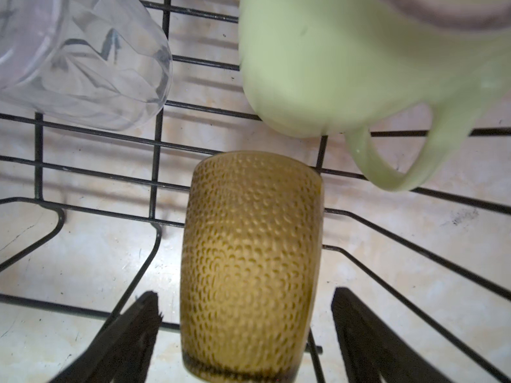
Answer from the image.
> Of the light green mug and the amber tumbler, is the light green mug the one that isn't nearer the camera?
No
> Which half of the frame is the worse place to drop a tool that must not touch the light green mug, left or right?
Right
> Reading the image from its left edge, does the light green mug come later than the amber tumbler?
Yes
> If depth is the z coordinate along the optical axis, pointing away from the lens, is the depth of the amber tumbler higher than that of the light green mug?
Yes
